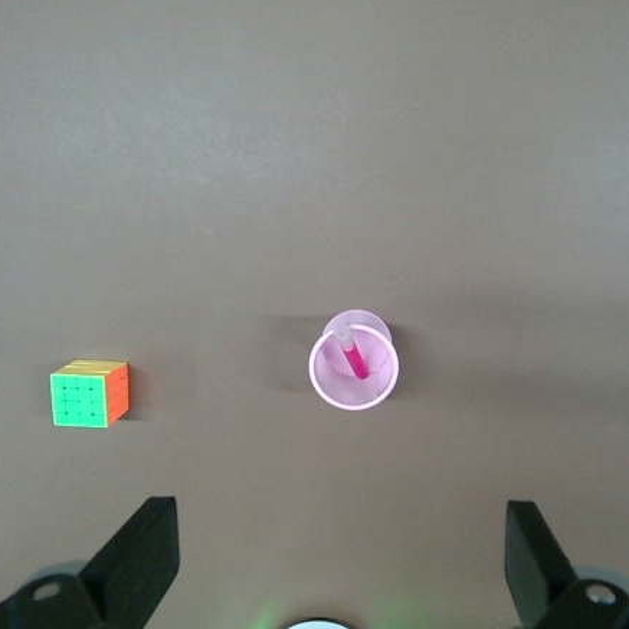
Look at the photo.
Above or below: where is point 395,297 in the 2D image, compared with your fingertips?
Above.
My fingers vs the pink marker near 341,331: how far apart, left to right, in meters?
0.028m left.
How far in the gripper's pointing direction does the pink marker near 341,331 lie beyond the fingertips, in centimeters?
43.4cm.
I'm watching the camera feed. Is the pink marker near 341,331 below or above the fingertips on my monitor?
Above.
